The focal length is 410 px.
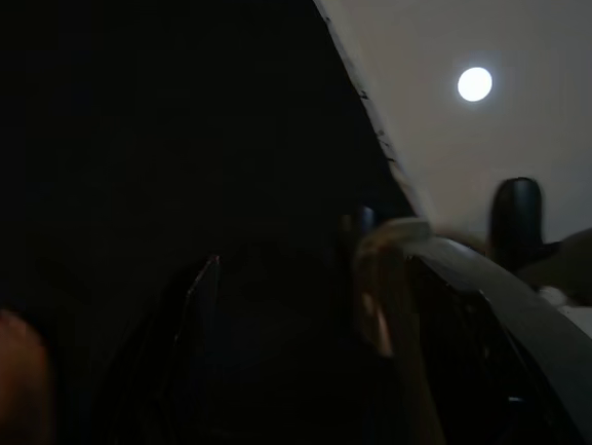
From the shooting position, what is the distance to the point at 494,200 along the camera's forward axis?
1.932 ft

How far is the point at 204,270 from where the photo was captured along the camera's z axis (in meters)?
0.098

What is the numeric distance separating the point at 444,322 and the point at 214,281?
0.058 metres

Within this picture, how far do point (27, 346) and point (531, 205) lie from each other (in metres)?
0.715

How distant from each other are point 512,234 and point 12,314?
0.689 metres

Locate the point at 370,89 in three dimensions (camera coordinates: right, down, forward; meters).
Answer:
(0.102, -0.179, 0.562)

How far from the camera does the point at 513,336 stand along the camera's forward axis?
0.076 metres

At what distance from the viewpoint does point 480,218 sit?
598mm

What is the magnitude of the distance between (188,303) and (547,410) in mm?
66

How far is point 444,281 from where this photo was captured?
0.298 feet

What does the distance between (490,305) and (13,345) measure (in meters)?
0.624

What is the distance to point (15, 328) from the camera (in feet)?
1.746

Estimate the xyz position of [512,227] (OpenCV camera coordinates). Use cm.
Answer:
(30.0, 0.7, 57.0)

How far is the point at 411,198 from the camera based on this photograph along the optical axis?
1.882 ft

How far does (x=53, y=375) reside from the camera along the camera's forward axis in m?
0.553

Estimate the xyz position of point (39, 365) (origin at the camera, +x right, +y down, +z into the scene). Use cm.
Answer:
(-34.8, 19.4, 54.1)

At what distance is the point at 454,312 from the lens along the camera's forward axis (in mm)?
84
